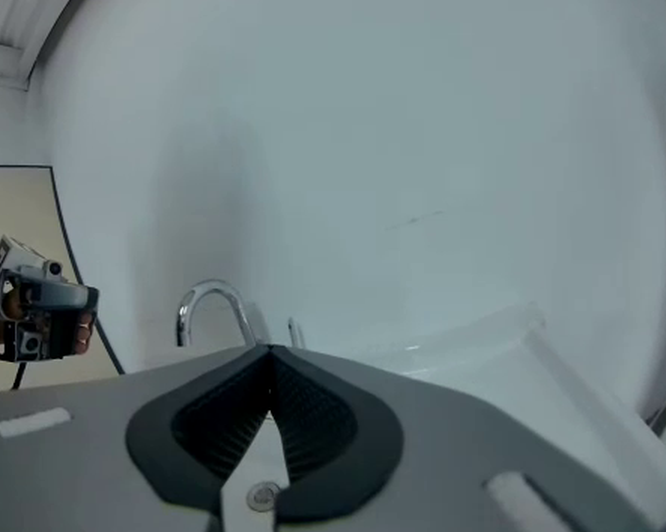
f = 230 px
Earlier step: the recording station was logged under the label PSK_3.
**Question:** camera to the point at column 96, row 376 distance pls
Use a full sentence.
**Answer:** The distance between the lens and the point at column 96, row 376 is 0.557m.

**Question:** What's the distance from my viewpoint to the tap at column 187, row 308? Use a full sentence.
**Answer:** Along the camera's viewing axis, the tap at column 187, row 308 is 0.294m out.

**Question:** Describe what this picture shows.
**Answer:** A grey and black gripper points toward a white wall with a curved chrome tap in front of it, while a mirror on the left reflects a hand holding a device.

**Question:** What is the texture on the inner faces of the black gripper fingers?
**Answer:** They have a ridged, grid-like texture.

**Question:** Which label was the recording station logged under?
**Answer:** PSK_3

